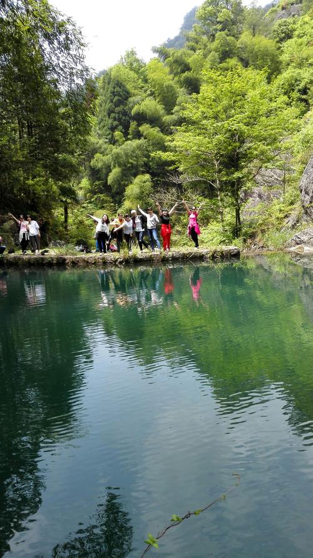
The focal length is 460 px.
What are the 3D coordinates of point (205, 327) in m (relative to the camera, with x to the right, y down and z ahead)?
(0.65, 0.65, 6.13)

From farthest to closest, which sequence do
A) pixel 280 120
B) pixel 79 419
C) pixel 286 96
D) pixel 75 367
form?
pixel 286 96, pixel 280 120, pixel 75 367, pixel 79 419

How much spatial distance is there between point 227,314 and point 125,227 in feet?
29.5

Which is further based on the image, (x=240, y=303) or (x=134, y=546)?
(x=240, y=303)

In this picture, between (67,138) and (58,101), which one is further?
(67,138)

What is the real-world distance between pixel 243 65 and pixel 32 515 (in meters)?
40.6

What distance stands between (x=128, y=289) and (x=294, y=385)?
20.6ft

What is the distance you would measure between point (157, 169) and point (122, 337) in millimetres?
27428

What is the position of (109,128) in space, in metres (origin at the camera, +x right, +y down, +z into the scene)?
(-3.58, -11.36, 34.88)

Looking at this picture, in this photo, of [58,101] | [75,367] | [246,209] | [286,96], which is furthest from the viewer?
[286,96]

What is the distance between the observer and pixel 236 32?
4175 cm

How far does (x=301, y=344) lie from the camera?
5.06 m

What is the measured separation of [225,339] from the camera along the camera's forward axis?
5.49 metres

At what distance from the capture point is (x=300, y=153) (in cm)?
2009

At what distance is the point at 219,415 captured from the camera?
344cm

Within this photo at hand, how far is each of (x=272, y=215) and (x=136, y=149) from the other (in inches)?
587

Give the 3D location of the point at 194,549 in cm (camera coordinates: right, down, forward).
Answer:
(18, 123, 209)

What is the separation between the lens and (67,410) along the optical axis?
3.79m

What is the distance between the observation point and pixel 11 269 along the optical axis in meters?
16.3

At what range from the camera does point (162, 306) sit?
7699 mm

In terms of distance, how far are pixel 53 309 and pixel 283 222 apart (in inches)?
529

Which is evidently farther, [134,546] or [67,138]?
[67,138]

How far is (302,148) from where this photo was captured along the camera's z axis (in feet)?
64.3
